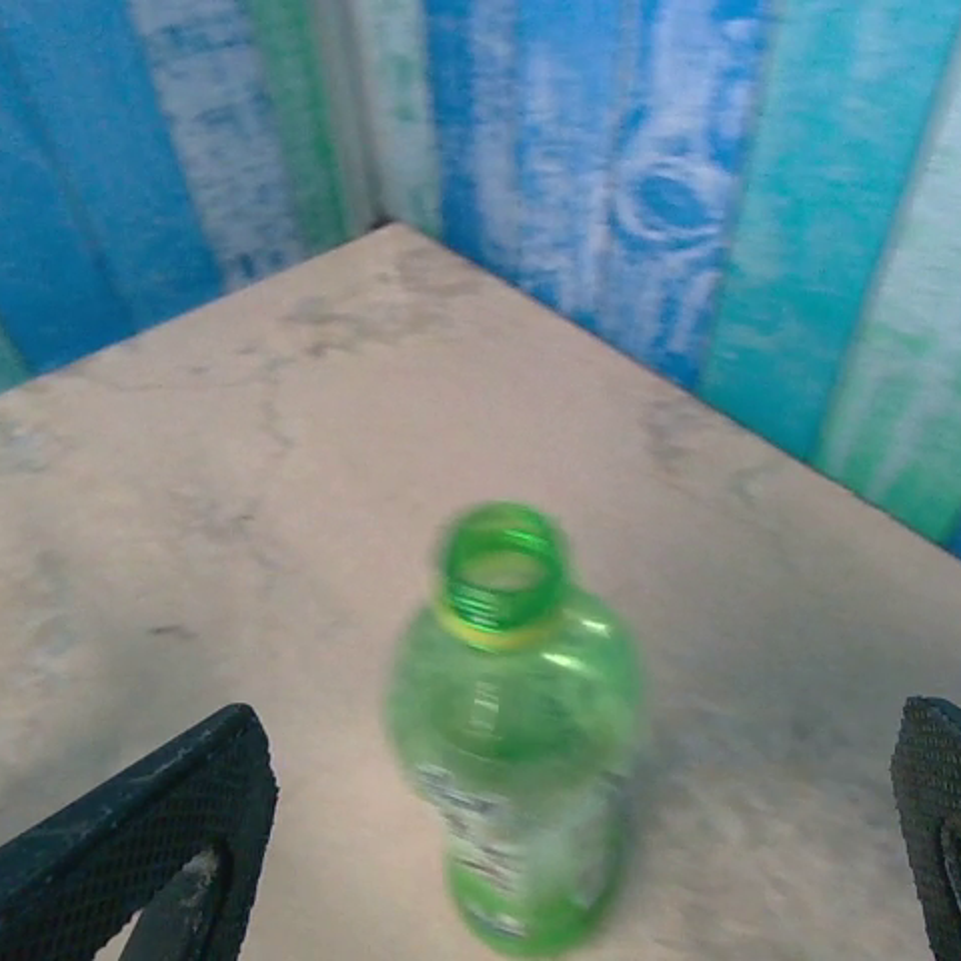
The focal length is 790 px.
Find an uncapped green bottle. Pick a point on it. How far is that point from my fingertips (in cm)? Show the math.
Where the fingertips would meet: at (583, 743), depth ~ 9.6 cm
Uncapped green bottle: at (517, 741), depth ~ 17.7 cm
Forward = object depth - fingertip depth = 17.7 - 9.6 = 8.1 cm
Right of the fingertips ~ -1.4 cm
Down from the fingertips ~ 2.7 cm
Distance = sqrt(forward**2 + right**2 + down**2) = sqrt(8.1**2 + (-1.4)**2 + 2.7**2) = 8.7 cm
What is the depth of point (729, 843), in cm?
33.2
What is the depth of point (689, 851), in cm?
32.9
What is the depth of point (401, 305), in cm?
59.8
